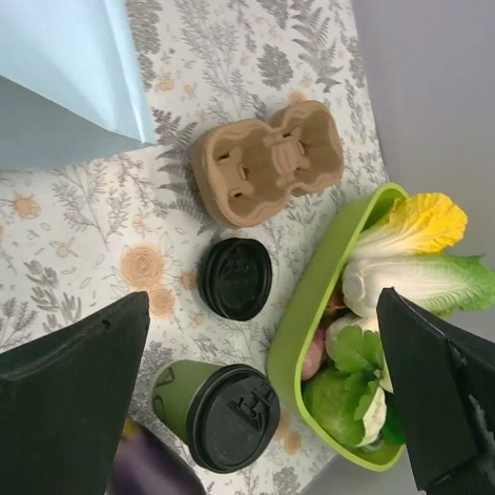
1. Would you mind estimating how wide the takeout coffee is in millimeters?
The takeout coffee is roughly 86 mm across.
